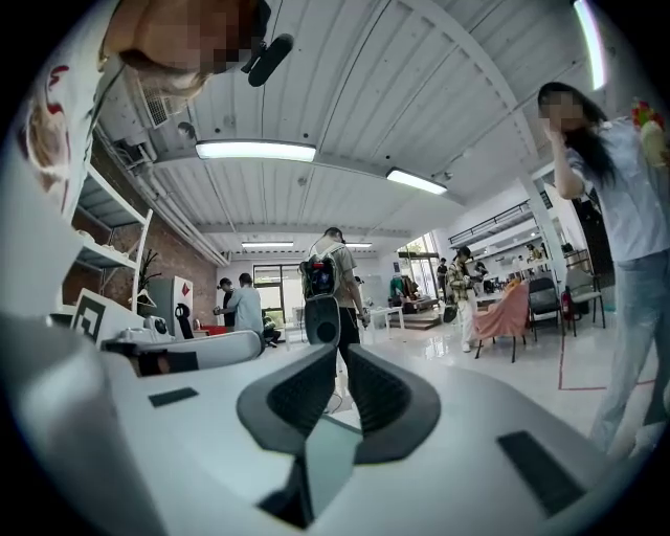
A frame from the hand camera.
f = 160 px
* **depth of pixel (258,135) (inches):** 56
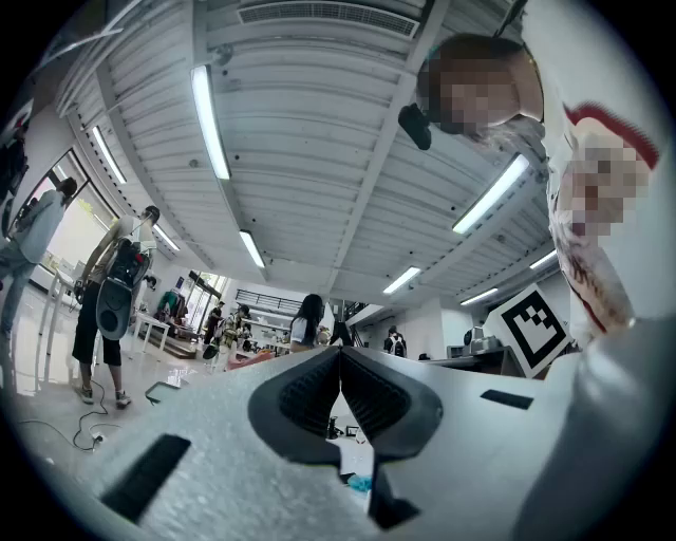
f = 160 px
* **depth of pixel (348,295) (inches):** 196
